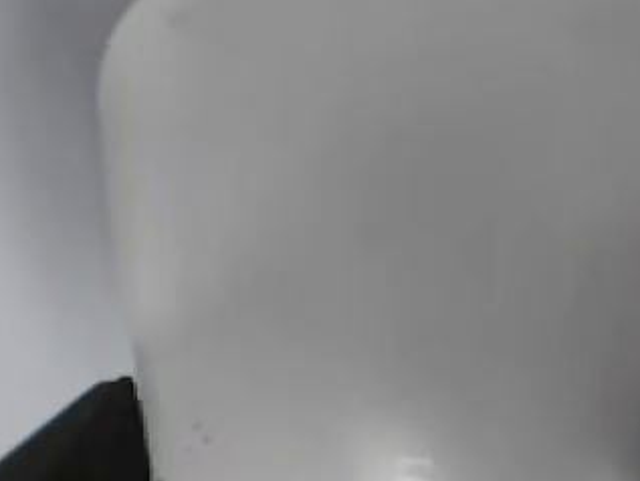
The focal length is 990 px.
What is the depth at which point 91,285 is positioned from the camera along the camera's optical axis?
160 millimetres

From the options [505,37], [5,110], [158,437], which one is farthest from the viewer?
[5,110]

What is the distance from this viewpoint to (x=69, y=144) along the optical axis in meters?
0.152

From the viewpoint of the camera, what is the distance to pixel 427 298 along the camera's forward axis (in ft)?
0.371

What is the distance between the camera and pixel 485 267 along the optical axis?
0.365 ft

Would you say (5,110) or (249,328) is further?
(5,110)

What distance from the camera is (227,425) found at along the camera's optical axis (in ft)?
0.399

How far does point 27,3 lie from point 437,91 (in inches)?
2.66

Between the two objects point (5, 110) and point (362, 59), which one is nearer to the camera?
point (362, 59)

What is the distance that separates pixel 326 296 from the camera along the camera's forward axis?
4.49 inches

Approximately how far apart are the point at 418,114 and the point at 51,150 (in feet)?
0.221

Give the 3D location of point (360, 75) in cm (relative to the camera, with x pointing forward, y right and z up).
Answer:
(10.6, 0.4, 1.8)

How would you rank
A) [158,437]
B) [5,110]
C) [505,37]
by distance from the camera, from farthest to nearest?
[5,110] > [158,437] > [505,37]

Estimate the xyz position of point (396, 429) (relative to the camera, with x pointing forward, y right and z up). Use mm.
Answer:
(119, 9, -23)

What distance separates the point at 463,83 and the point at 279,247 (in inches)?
1.09

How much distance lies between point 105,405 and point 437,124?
0.153 ft

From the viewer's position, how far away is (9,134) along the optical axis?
152mm

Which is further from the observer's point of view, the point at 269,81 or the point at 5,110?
the point at 5,110

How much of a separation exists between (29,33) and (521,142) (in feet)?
0.250

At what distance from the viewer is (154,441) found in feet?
0.409

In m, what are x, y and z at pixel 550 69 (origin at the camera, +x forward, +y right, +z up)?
(0.105, 0.025, 0.018)

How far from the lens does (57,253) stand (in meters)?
0.158
